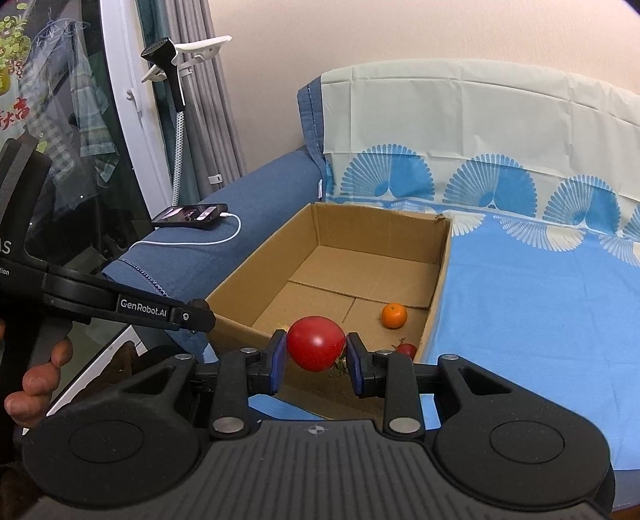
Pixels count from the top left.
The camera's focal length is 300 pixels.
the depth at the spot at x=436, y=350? Maybe 41.8 cm.
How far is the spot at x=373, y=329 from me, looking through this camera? Its depth is about 44.5 cm.
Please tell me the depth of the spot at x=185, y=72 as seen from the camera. 74.2 cm, roughly.
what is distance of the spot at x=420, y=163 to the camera Maybe 74.1 cm.
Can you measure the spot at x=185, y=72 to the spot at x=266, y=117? Just about 40.3 cm.
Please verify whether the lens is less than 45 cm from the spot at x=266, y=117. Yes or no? no
